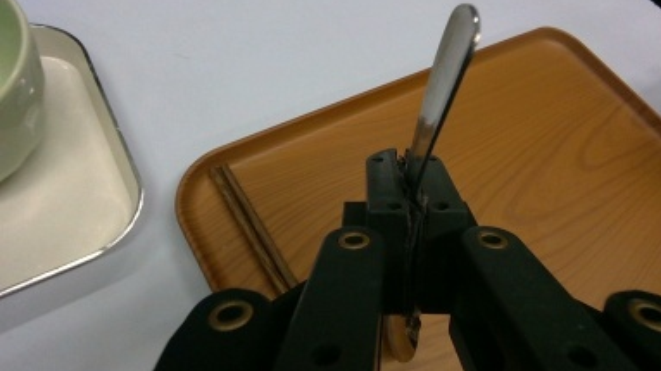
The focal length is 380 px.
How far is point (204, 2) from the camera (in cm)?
27.9
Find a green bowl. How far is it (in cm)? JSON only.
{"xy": [21, 69], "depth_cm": 14.5}
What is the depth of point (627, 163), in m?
0.306
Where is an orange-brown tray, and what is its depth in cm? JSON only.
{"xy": [577, 173], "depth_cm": 28.5}
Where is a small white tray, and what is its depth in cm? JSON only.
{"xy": [71, 194], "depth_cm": 18.8}
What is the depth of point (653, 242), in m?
0.270
